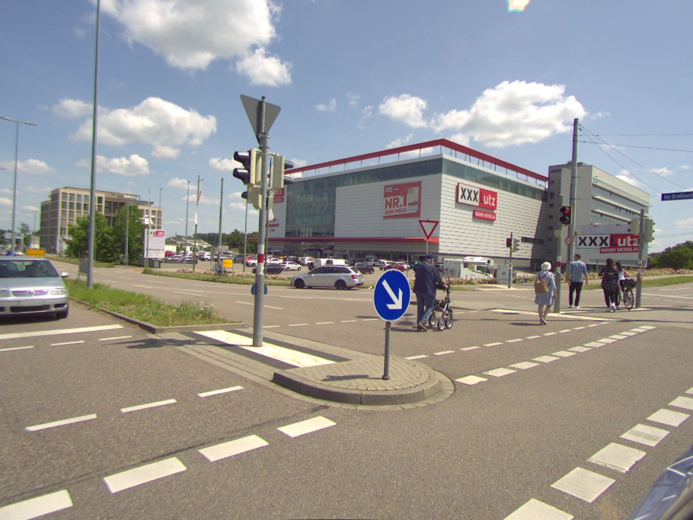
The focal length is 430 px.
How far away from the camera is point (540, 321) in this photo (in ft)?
35.7

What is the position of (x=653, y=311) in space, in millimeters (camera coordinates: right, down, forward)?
(9584, 1547, 13744)

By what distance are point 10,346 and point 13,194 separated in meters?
37.3

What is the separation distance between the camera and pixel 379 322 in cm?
1054

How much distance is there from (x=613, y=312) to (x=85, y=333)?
45.2 ft

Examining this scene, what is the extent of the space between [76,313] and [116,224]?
66.5 m

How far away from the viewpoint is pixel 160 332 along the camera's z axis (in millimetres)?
8150

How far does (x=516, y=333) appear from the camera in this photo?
912cm

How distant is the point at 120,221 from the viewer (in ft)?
226

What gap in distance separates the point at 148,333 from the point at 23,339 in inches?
77.4

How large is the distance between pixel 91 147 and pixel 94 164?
0.63 meters

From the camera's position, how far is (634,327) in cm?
996

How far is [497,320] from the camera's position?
11202 millimetres

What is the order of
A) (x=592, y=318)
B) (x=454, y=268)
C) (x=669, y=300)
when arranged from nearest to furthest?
(x=592, y=318)
(x=669, y=300)
(x=454, y=268)

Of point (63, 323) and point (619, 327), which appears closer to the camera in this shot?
point (63, 323)

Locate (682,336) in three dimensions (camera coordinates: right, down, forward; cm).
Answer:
(675, 147, 886)

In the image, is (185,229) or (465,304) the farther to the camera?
(185,229)

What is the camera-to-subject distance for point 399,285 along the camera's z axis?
200 inches

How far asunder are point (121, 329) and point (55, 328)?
4.21ft

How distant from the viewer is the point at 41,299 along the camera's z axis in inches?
360

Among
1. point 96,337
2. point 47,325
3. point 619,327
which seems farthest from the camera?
point 619,327

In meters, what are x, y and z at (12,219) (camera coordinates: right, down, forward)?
(-28.35, -3.28, 35.64)

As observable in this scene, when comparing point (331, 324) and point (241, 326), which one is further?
point (331, 324)
